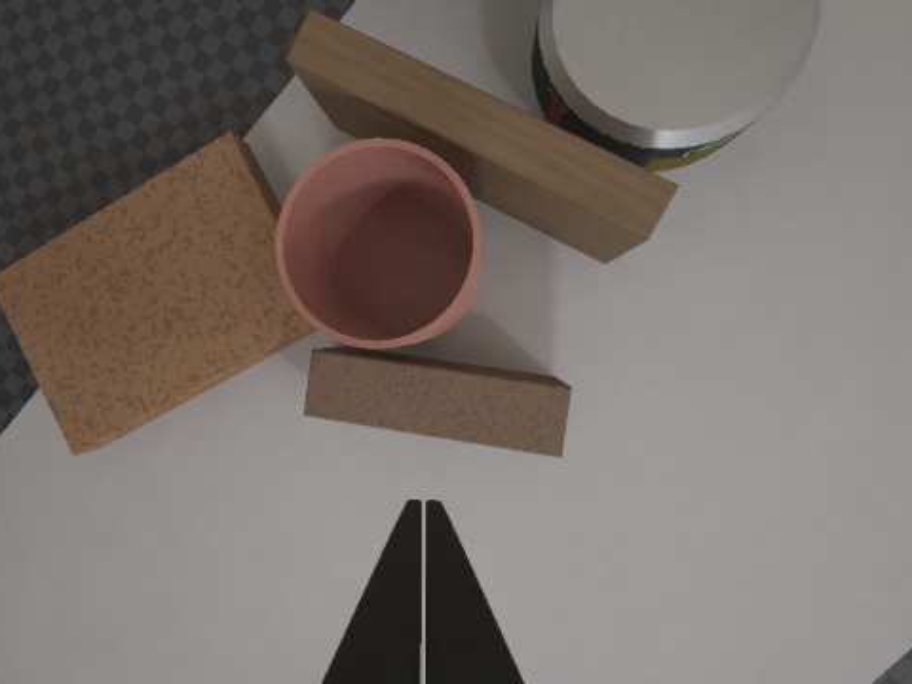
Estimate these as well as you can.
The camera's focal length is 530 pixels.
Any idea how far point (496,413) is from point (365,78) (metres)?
0.11
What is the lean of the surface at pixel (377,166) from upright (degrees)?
0
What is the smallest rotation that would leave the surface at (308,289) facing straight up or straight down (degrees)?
90
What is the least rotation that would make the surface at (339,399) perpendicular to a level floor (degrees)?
90
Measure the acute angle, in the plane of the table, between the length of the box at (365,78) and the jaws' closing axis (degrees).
28
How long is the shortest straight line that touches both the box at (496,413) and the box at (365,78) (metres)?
0.05
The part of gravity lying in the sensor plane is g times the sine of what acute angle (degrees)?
3
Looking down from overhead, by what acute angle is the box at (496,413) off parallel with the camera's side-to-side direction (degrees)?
8
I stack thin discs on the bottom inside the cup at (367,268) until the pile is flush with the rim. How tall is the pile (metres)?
0.06
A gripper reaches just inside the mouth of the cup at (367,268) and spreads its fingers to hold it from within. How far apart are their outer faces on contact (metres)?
0.06
